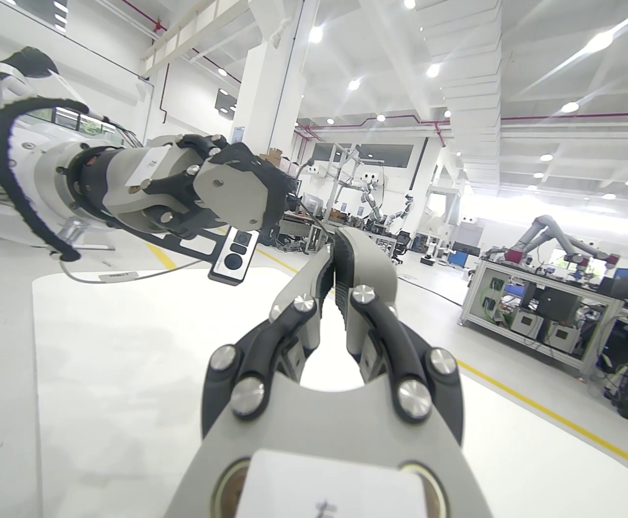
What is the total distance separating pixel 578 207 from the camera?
18.045 feet

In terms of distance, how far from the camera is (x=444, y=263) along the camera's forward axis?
22.213 ft

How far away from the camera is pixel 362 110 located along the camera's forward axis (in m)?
6.288

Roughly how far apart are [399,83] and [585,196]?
17.748ft

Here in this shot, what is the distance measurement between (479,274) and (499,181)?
5039mm

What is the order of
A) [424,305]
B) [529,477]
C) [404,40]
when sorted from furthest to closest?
1. [404,40]
2. [424,305]
3. [529,477]

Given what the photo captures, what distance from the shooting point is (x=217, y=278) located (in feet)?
0.784

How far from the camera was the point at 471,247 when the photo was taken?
20.686 ft

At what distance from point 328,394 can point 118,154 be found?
0.724 ft

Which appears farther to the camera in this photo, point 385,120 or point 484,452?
point 385,120

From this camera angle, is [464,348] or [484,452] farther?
[464,348]

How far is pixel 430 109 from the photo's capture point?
5.440 m

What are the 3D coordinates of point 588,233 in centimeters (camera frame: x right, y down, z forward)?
(620.2, -21.2, 531.2)

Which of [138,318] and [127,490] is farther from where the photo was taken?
[138,318]

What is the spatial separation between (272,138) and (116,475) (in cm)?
504.1

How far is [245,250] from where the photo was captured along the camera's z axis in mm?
260

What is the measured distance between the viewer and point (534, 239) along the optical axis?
9.520 ft

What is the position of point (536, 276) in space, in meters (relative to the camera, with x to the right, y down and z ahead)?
(2.518, 0.427, 2.711)

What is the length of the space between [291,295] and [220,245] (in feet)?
0.626

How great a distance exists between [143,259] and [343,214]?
11.105 feet

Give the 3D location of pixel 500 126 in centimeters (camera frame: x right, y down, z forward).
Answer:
(402.8, -277.5, 524.9)

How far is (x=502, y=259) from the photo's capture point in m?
3.028

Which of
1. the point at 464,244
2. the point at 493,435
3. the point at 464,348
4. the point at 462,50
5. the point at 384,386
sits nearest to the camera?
the point at 384,386
